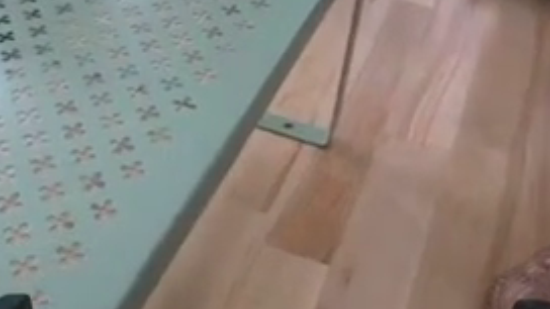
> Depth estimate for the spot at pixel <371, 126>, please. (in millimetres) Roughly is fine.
441
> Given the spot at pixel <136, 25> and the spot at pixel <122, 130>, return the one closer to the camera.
spot at pixel <122, 130>
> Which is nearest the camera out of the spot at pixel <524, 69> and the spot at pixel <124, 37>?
spot at pixel <124, 37>
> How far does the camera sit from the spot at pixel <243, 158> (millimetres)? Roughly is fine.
407
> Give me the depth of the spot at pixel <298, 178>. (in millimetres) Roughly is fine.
399
